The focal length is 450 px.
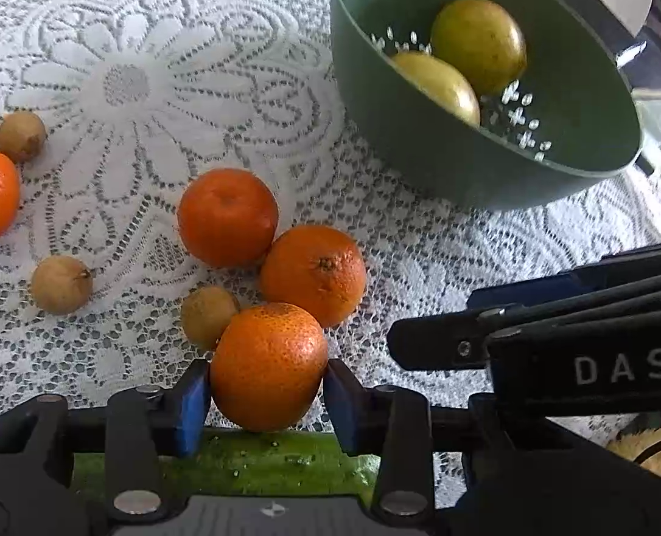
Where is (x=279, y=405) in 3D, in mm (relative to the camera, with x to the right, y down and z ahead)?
(-15, 41, 132)

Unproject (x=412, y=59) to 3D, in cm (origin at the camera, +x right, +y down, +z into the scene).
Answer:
(4.4, -10.4, 21.1)

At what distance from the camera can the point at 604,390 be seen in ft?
0.26

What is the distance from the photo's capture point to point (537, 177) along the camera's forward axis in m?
0.18

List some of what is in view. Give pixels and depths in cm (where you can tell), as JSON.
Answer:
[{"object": "green colander bowl", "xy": [574, 148], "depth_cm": 26.3}, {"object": "green fruit", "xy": [269, 464], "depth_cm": 14.5}, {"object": "orange tangerine", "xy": [268, 366], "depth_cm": 13.0}, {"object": "lace tablecloth", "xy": [147, 38]}]

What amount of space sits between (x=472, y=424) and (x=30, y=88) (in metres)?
0.28

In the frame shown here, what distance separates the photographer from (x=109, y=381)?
17.3 centimetres

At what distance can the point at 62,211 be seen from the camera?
0.19 metres

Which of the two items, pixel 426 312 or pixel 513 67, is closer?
pixel 426 312

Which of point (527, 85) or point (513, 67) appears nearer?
point (513, 67)

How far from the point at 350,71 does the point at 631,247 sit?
0.812 ft

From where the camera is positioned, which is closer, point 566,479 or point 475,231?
point 566,479

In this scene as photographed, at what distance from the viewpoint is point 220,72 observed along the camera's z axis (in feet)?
0.82

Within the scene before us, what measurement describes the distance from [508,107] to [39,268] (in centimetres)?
31.4

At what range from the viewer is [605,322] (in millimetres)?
77

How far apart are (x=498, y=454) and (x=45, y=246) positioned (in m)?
0.20

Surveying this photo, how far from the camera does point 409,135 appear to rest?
194 millimetres

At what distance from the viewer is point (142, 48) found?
24.5cm
